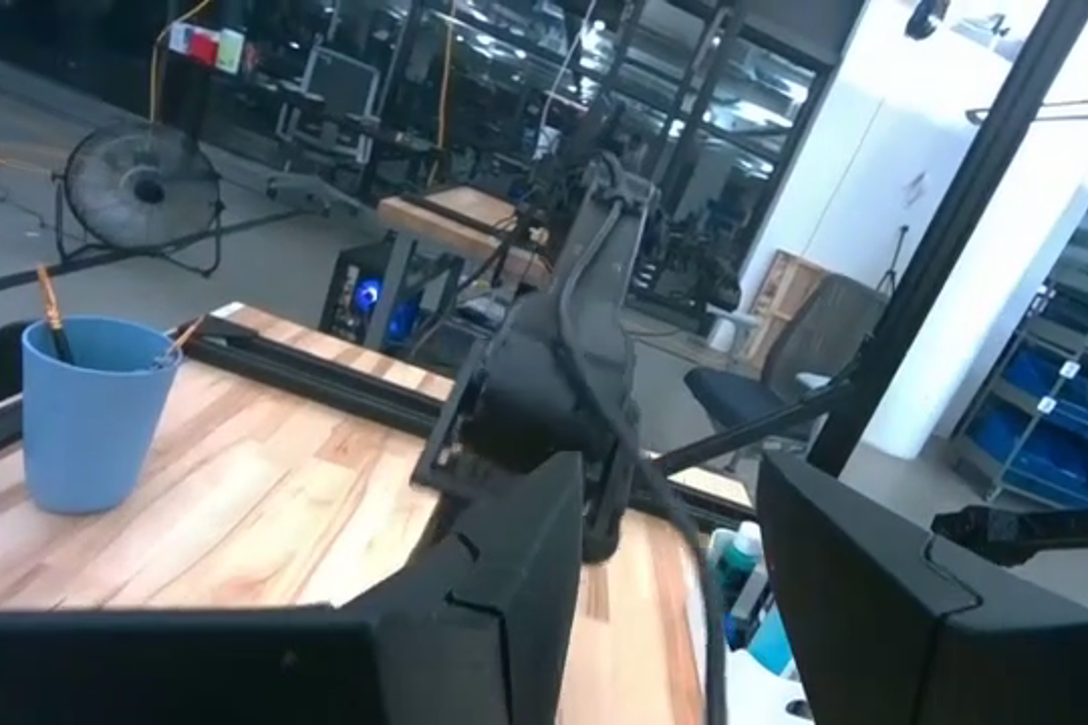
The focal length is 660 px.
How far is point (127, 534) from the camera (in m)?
0.46
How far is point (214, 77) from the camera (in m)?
3.61
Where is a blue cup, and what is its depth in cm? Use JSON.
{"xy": [97, 399], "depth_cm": 41.6}
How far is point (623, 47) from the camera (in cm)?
437.9
